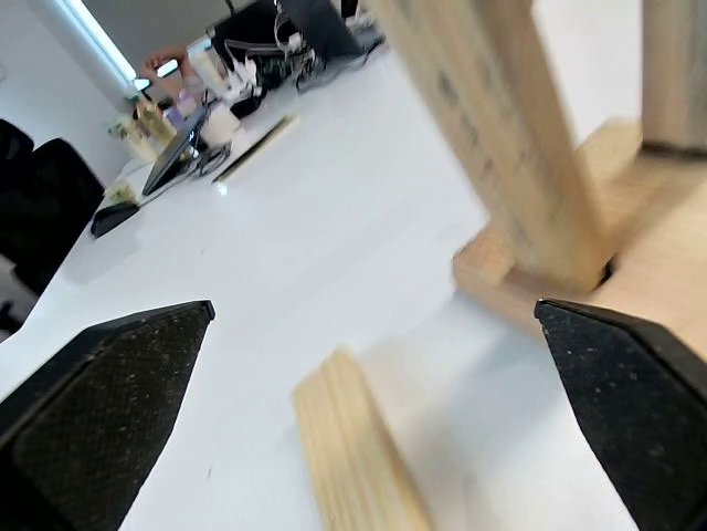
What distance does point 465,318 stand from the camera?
18.4 cm

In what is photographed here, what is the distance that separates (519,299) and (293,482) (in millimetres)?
134

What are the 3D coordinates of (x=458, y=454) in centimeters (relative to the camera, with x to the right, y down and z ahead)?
(4.0, 6.9, 13.9)

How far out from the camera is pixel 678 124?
153mm

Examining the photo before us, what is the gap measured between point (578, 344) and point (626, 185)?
129 mm

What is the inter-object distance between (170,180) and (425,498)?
821 millimetres

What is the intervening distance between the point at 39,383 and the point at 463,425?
14.1 centimetres

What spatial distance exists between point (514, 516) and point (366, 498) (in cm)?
5.3

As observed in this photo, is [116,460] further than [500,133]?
No

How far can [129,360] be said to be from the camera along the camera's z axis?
0.212ft

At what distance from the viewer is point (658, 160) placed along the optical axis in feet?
0.53

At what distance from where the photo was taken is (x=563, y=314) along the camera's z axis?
8.3 centimetres

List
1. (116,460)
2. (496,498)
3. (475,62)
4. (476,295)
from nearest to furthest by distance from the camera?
1. (116,460)
2. (475,62)
3. (496,498)
4. (476,295)

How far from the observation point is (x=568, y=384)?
0.08 metres

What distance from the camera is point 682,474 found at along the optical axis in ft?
0.17

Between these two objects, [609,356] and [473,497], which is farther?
[473,497]

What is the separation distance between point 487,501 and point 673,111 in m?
0.19

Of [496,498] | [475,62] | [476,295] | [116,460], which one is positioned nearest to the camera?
[116,460]

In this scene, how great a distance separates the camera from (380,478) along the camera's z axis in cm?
12.8

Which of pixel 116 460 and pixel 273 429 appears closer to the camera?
pixel 116 460

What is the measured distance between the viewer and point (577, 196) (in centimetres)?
11.1

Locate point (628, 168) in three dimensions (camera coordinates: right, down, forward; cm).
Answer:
(13.3, -5.9, 16.8)

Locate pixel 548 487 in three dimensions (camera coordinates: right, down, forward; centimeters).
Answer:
(6.6, 7.2, 11.9)
